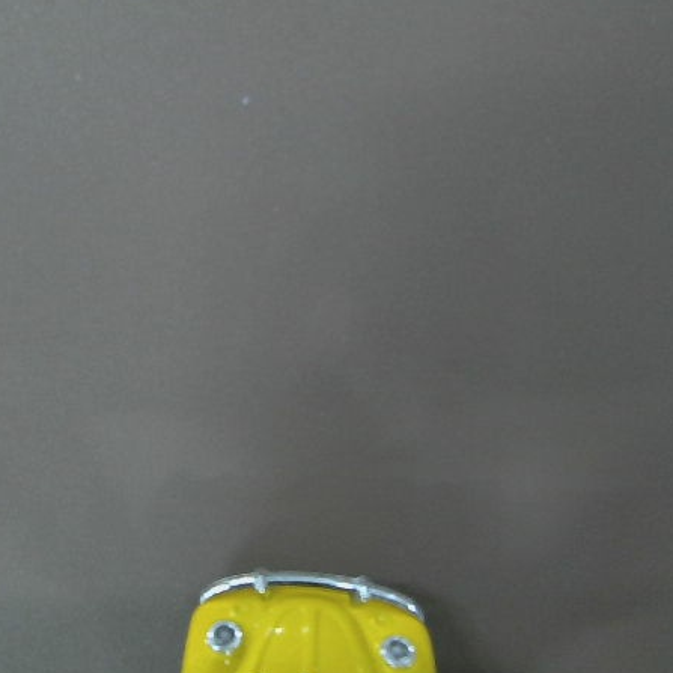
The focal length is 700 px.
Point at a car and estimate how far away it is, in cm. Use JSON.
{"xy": [276, 637], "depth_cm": 12.6}
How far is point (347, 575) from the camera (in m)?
0.153
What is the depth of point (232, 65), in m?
0.143
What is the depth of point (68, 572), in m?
0.159
